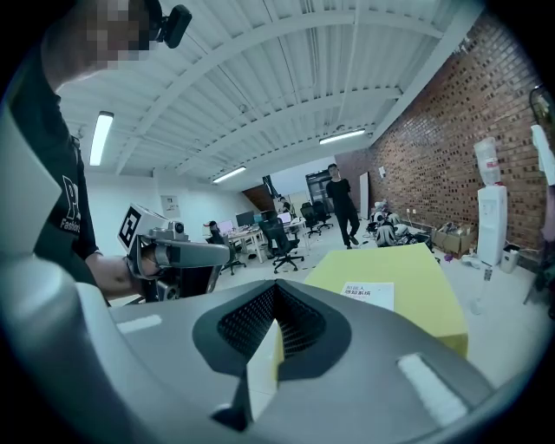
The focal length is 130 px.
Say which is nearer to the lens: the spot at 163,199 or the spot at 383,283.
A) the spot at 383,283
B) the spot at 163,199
A
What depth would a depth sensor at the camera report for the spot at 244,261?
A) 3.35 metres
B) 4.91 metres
A
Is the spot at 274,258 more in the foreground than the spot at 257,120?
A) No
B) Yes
A
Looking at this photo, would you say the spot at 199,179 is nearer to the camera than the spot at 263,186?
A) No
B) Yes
B
